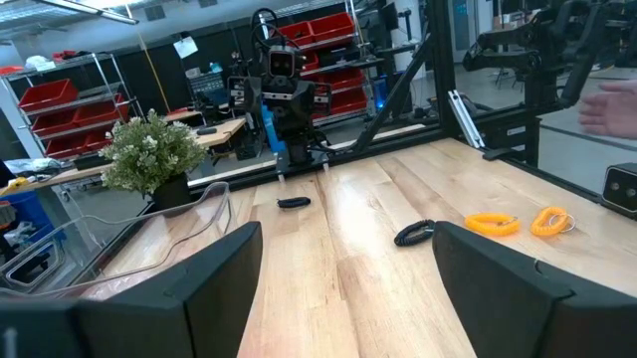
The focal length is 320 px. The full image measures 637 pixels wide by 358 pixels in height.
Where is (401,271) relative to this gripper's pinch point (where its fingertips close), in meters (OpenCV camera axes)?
(0.082, 0.084, 0.259)

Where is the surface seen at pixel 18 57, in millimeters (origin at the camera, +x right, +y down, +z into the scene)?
(-3216, -1328, 3395)

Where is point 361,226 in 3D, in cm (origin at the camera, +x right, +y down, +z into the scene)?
(6.0, 6.6, 48.0)

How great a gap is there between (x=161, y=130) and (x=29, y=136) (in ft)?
13.196

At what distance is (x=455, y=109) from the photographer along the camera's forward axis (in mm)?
714

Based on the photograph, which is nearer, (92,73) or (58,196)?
(58,196)

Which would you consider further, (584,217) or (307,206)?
(307,206)

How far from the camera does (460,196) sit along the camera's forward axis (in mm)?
497

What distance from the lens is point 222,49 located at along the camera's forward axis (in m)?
3.604

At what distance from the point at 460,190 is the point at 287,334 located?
1.146ft

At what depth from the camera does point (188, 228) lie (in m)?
0.623

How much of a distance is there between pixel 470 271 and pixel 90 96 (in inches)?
171.25

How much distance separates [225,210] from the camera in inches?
25.67

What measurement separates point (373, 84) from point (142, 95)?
2.573 m

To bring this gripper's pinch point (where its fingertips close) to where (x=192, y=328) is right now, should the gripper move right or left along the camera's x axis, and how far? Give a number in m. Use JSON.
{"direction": "left", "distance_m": 0.034}

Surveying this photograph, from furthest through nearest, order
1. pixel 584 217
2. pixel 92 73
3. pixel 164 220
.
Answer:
1. pixel 92 73
2. pixel 164 220
3. pixel 584 217

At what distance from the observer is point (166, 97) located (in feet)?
11.877

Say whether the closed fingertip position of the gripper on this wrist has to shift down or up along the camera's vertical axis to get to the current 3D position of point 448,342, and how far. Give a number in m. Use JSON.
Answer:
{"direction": "down", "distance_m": 0.114}

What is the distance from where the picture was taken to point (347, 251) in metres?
0.431

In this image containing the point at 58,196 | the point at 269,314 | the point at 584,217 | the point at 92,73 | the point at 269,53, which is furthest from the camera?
the point at 92,73

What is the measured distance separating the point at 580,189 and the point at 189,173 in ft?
2.259

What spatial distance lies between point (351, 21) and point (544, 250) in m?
3.602

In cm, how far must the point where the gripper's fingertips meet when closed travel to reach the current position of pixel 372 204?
43.4

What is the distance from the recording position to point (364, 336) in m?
0.297

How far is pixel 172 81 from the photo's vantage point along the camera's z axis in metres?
3.588

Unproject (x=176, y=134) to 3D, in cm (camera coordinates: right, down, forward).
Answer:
(-29.7, -9.7, 65.9)

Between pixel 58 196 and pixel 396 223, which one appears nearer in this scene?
pixel 396 223
